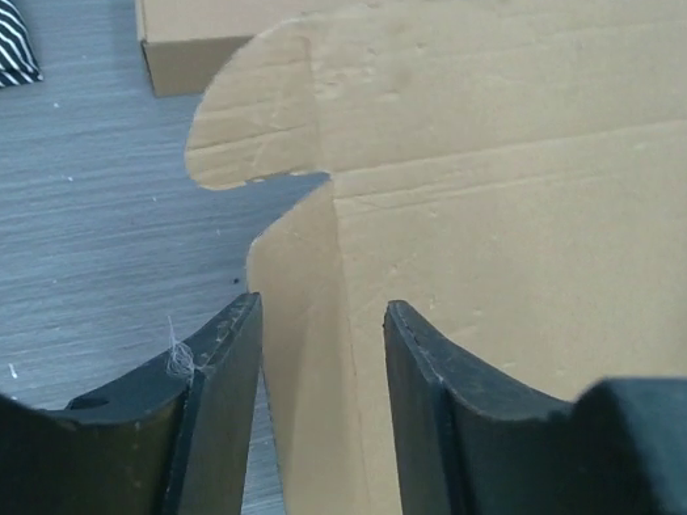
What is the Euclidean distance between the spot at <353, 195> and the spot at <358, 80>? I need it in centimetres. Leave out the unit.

3.9

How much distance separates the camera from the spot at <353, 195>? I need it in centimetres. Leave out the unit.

17.7

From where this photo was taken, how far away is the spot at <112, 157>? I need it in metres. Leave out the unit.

0.390

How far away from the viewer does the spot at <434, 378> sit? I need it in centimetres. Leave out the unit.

8.9

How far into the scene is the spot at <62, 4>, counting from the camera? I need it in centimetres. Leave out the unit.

44.2

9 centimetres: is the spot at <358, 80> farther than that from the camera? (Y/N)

Y

